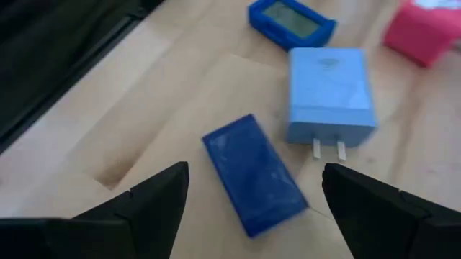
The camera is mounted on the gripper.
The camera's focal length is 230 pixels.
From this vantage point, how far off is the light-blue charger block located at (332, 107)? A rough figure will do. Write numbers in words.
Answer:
Twelve centimetres.
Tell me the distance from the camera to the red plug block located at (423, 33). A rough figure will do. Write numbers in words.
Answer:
Fifteen centimetres.
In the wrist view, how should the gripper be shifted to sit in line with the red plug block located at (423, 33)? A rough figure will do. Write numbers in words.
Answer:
Eleven centimetres right / six centimetres up.
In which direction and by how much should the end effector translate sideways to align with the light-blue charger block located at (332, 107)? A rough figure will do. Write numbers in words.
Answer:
Four centimetres right.
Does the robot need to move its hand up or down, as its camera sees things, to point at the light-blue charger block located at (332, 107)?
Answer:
Up.
